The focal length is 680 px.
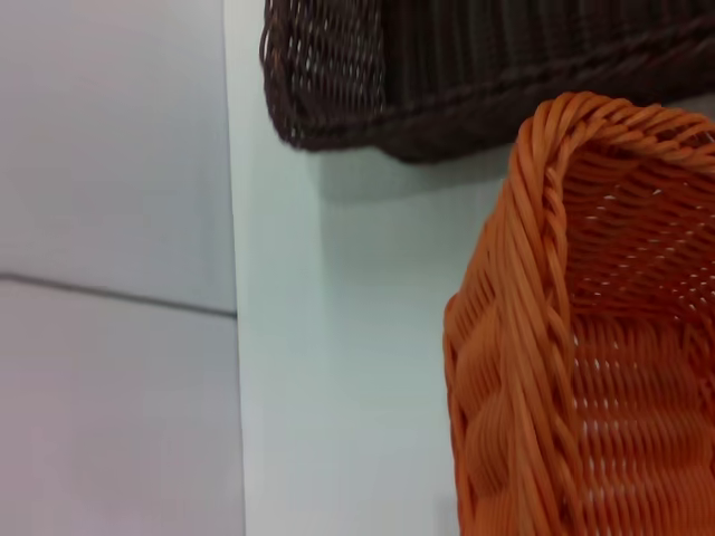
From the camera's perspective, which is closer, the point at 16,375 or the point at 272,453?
the point at 16,375

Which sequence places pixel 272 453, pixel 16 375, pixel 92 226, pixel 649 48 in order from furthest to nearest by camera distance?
pixel 272 453 > pixel 92 226 > pixel 16 375 > pixel 649 48

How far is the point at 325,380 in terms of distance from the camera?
1.511ft

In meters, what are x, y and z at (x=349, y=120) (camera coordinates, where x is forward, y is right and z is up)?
(0.353, 0.000, 0.078)

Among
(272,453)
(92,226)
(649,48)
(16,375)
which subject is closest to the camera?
(649,48)

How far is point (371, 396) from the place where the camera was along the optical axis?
439mm

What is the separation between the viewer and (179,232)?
1.543 feet

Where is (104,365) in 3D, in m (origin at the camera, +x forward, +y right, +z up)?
(0.394, -0.141, -0.055)

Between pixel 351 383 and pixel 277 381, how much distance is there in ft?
0.204

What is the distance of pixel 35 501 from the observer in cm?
34.8

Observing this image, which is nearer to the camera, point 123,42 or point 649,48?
point 649,48

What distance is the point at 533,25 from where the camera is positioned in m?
0.400

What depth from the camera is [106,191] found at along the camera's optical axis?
42.2 cm

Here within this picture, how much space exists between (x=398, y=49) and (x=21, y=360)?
29.4 cm

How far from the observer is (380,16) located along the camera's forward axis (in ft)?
1.520

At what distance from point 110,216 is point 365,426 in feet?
0.680

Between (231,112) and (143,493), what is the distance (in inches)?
11.68

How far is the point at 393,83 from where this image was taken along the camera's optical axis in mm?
450

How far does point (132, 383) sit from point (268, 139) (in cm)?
21.5

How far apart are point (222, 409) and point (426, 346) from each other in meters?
0.154

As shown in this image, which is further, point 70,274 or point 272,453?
point 272,453

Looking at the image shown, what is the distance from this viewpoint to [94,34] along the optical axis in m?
0.440

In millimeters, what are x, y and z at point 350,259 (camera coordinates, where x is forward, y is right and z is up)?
(464, 0, 8)
